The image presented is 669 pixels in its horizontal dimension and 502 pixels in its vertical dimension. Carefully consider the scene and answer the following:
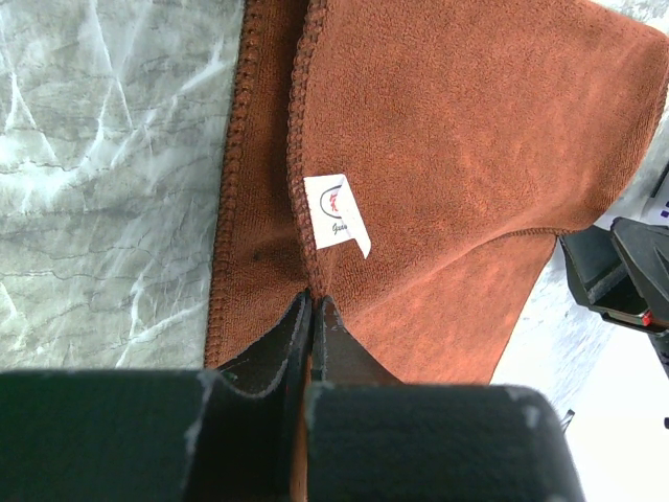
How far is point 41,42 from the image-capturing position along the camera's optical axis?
0.333ft

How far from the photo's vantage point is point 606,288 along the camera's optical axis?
0.331 m

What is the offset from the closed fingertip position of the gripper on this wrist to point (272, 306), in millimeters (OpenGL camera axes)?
(-21, -6, -35)

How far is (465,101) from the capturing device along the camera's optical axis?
0.192 m

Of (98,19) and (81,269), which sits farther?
(81,269)

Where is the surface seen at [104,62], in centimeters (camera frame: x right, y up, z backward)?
(-6.3, 5.2, -11.1)

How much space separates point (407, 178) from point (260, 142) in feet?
0.237

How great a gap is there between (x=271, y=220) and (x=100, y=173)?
0.203 feet

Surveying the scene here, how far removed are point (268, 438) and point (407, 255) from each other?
15.3 cm

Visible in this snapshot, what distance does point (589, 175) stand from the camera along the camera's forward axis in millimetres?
285

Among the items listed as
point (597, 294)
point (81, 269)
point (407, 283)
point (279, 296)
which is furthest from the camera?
point (597, 294)

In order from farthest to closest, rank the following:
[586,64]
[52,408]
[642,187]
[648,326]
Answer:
[642,187], [648,326], [586,64], [52,408]

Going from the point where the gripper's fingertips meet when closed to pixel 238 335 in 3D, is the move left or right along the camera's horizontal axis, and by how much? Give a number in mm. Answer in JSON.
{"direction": "left", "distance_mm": 36}

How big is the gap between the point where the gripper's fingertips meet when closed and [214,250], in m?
0.044

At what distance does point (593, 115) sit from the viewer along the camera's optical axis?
10.30 inches

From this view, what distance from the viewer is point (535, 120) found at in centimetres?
23.1

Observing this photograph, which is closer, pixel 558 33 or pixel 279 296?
pixel 279 296

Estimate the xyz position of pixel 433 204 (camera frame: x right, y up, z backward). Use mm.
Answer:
(49, 24, -201)

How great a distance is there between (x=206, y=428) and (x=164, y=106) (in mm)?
115

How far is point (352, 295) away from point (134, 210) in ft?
0.307

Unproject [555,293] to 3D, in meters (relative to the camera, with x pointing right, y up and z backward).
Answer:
(0.220, -0.039, -0.402)

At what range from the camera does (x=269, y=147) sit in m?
0.149

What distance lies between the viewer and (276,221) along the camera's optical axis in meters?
0.164

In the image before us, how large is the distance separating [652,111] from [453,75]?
193mm

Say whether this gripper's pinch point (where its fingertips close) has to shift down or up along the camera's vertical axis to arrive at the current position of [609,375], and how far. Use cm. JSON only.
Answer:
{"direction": "down", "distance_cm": 18.9}

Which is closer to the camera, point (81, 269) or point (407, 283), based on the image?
point (81, 269)

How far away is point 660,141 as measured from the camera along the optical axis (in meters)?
0.385
